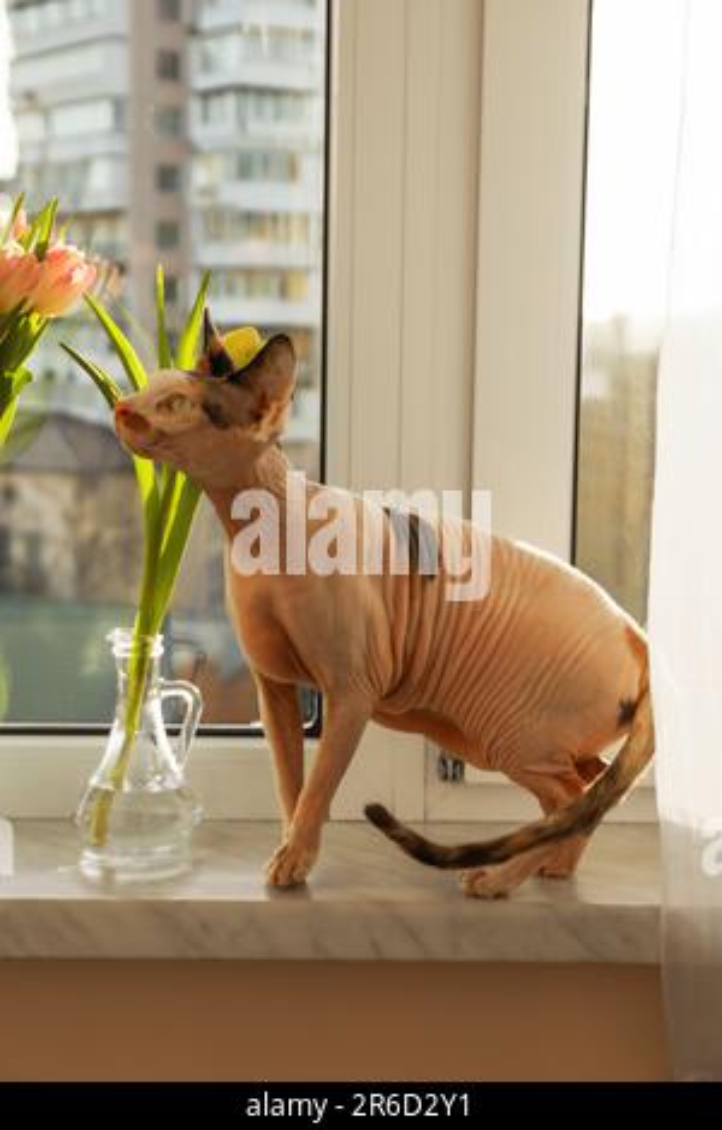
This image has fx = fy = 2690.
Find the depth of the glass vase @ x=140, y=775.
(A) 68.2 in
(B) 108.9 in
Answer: (A)
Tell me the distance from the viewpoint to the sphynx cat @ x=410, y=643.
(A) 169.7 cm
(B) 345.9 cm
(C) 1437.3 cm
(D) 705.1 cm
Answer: (A)
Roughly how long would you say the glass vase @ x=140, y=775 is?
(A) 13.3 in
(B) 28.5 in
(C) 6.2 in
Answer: (C)
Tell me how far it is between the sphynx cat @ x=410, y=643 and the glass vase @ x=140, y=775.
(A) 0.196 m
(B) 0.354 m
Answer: (A)
